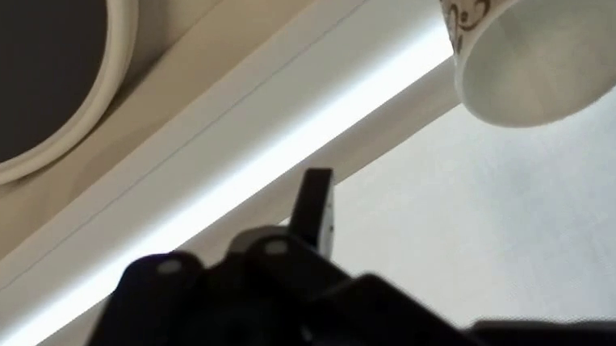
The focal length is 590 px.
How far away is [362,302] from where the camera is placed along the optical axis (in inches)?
3.67

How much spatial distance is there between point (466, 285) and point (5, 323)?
1.506 ft

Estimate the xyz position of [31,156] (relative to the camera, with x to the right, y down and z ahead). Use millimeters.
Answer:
(-229, -16, 529)

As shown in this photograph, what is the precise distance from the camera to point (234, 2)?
43.7cm

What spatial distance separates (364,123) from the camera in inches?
16.24

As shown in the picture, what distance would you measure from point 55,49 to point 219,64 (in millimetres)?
139

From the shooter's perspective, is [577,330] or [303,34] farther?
[303,34]

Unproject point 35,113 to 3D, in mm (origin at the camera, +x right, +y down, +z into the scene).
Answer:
(-215, -49, 501)

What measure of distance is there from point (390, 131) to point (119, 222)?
233mm

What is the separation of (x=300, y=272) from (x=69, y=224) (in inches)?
16.45

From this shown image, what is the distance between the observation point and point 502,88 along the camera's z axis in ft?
0.849

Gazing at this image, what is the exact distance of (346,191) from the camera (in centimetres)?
39.5

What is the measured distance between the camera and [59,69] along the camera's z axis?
47.0cm

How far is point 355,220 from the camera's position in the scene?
0.380m

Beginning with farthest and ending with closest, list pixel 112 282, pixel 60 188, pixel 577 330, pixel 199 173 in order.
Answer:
pixel 112 282
pixel 60 188
pixel 199 173
pixel 577 330

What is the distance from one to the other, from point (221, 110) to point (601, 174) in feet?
0.799

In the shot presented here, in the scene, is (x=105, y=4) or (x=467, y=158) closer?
(x=467, y=158)

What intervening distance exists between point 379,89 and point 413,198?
0.293ft

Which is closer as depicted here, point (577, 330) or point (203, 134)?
point (577, 330)

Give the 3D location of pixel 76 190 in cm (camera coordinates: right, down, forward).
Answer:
(-17.4, 1.2, 47.8)

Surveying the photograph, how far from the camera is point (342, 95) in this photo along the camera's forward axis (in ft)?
1.322

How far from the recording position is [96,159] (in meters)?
0.481

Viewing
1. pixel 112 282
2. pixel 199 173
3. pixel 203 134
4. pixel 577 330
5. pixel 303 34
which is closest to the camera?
pixel 577 330
